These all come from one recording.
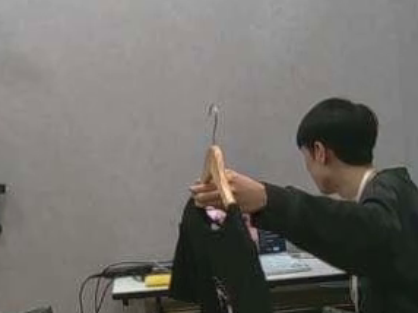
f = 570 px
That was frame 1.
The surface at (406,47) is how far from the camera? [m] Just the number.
2.44

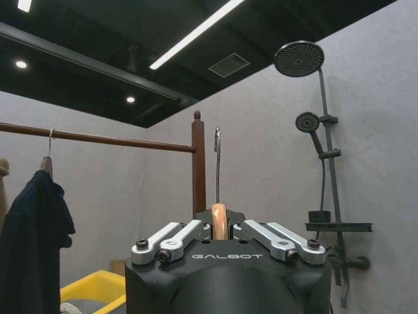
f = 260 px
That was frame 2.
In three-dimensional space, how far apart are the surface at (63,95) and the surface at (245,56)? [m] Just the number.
3.81

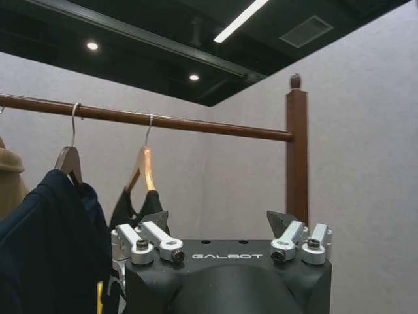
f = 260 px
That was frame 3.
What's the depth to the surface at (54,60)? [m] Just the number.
4.08

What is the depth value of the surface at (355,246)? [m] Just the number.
1.22

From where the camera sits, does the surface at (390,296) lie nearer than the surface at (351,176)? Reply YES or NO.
YES.

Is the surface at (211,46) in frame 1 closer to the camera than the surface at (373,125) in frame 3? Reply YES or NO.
NO.

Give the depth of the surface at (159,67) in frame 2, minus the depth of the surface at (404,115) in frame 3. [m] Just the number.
3.51

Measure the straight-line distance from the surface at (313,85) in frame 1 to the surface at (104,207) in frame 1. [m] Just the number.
1.02

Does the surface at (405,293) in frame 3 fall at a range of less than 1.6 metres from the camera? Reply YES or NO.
YES.

